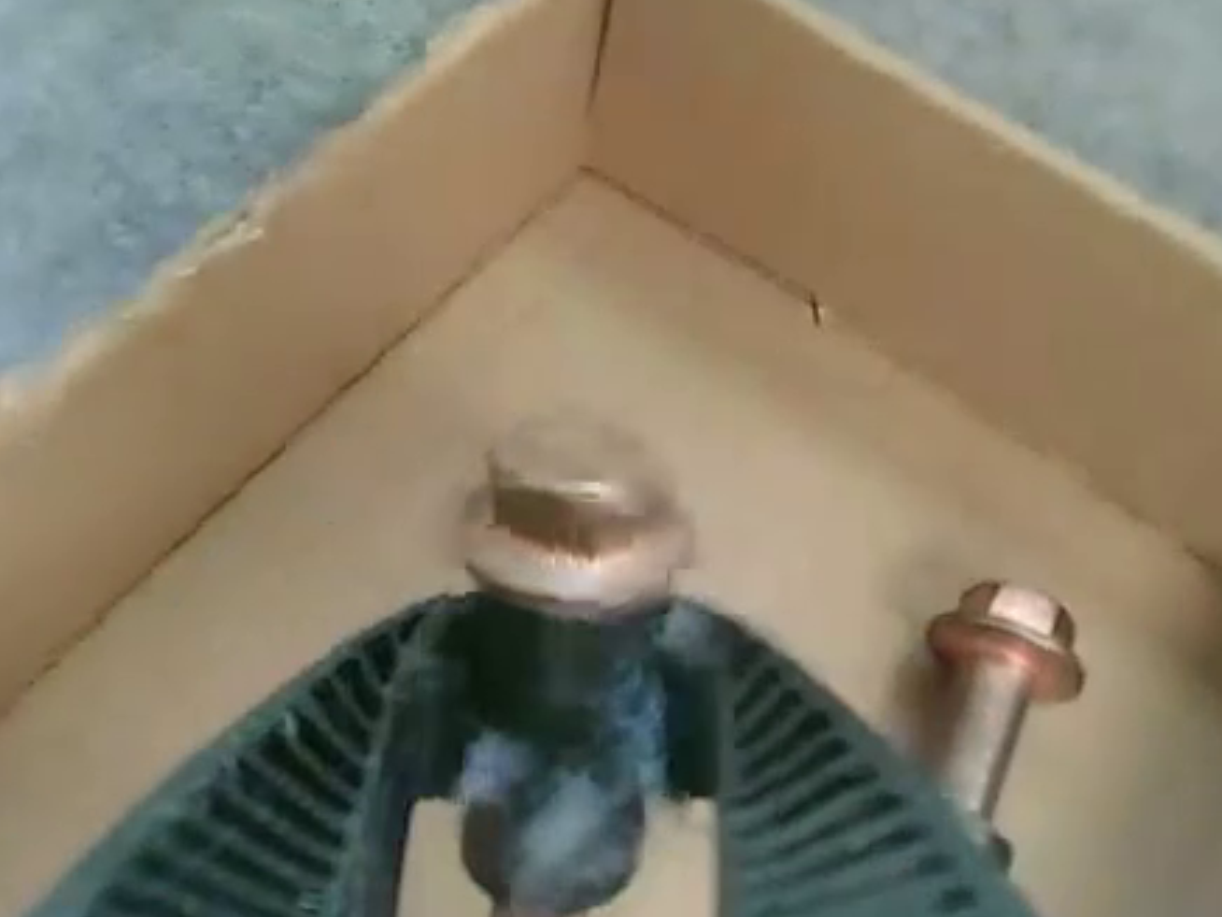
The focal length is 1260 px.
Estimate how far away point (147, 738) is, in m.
0.166
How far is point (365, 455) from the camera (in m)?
0.191
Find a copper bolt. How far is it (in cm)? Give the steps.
Location: (1007, 640)
Endpoints: (942, 751), (1044, 597)
Span in the image = √((1044 - 942)² + (751 - 597)²) = 185 px
Actual span ≈ 2.5 cm
Distance = focal length × actual span / span in the image = 1260 × 2.5 / 185 = 17.0 cm
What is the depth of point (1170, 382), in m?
0.174
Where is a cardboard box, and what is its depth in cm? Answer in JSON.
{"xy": [926, 363], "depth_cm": 20.3}
